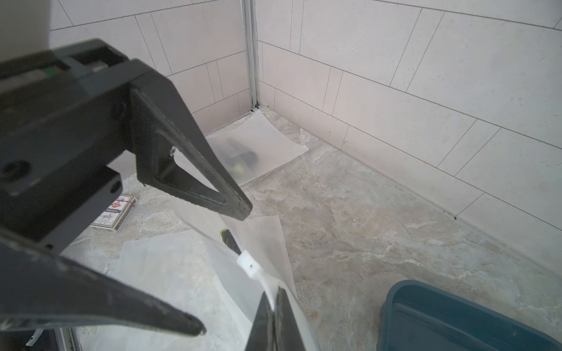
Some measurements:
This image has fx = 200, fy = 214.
Is the surface at x=133, y=247 less than 20 cm from the camera? (yes/no)
No.
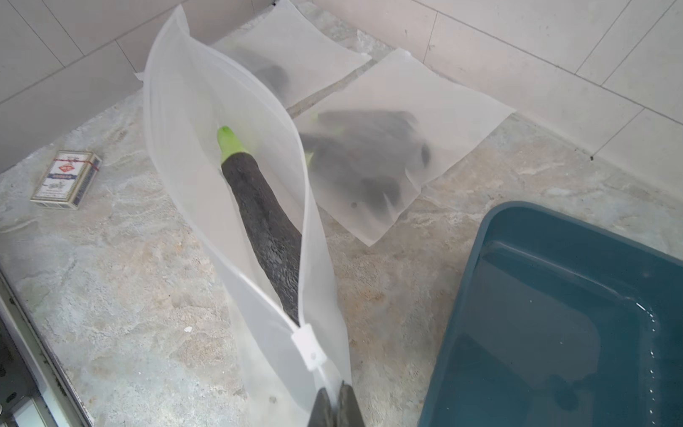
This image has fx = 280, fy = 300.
Is the surface at x=69, y=81 less than 120 cm from the camera? (yes/no)
Yes.
